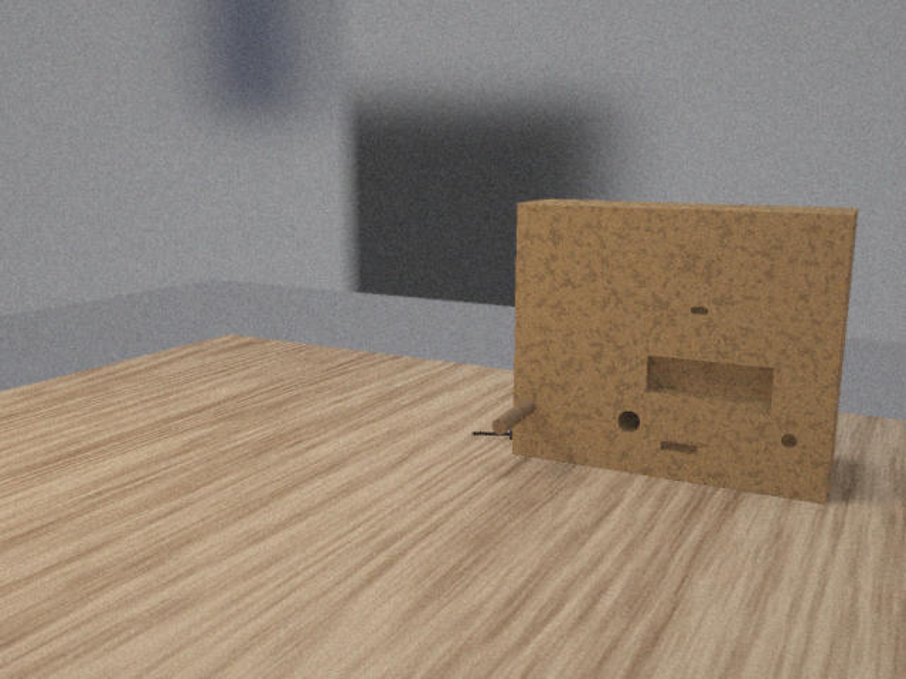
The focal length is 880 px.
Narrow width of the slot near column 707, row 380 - 0.8 inches
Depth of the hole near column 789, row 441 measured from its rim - 0.2 inches
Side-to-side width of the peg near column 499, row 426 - 0.4 inches
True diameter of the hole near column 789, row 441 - 0.3 inches
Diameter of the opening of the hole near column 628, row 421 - 0.5 inches
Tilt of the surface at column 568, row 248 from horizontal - 90 deg
